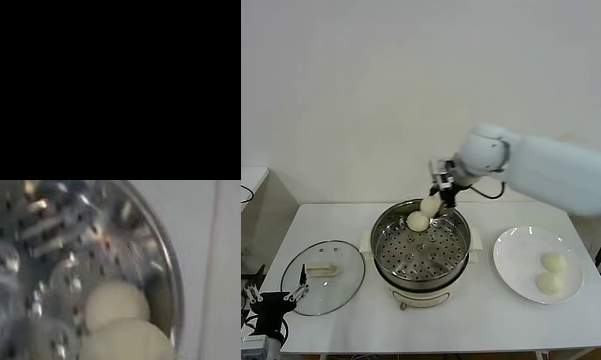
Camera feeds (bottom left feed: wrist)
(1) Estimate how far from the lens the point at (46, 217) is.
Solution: 37.1 cm
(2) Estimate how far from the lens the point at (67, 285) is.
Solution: 35.7 cm
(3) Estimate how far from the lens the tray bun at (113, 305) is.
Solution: 32.6 cm
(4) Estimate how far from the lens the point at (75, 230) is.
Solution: 37.9 cm
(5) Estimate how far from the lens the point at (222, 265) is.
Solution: 62.8 cm
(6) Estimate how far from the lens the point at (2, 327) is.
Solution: 31.8 cm
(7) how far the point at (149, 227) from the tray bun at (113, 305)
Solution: 9.7 cm
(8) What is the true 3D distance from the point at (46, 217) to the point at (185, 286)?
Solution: 33.3 cm
